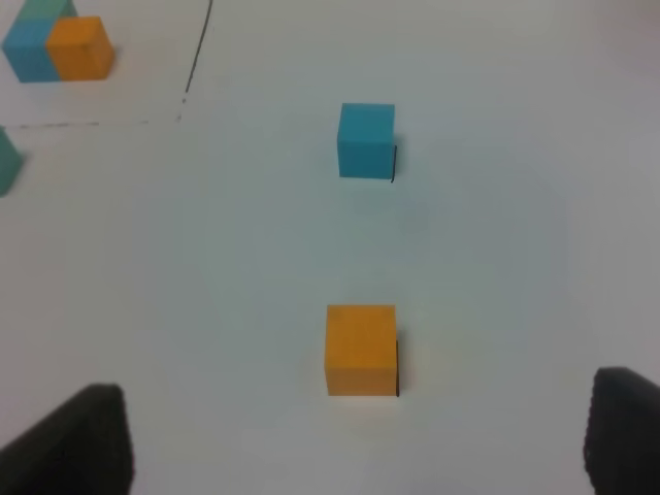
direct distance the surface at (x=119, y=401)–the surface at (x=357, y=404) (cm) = 27
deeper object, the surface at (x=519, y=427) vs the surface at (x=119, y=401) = surface at (x=519, y=427)
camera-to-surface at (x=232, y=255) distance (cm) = 45
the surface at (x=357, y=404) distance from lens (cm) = 38
